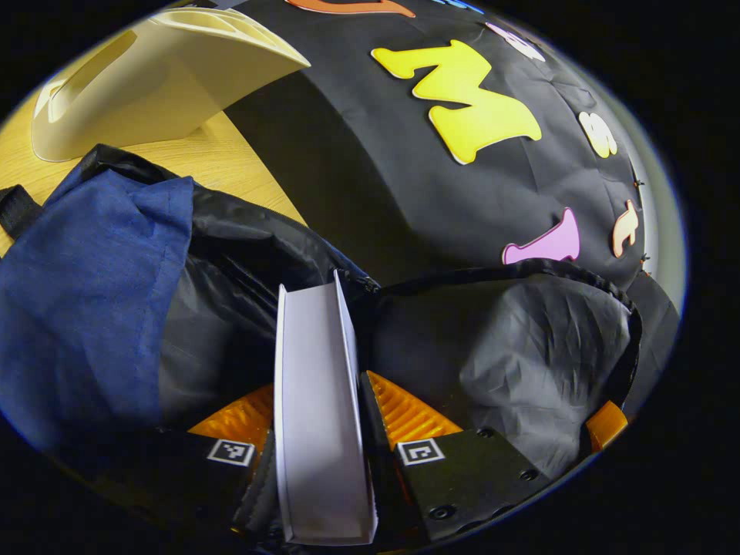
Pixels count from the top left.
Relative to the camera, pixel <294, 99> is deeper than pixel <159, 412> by 24.4 cm.
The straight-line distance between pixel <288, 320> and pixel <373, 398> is 6.5 cm.
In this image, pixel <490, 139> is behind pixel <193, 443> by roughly 35.1 cm.
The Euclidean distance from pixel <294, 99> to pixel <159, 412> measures 51.4 cm.
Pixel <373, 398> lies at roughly 10.4 cm from the camera.
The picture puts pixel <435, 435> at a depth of 7.3 cm.
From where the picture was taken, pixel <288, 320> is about 12.5 cm away.
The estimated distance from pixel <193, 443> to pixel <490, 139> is 62.0 cm.
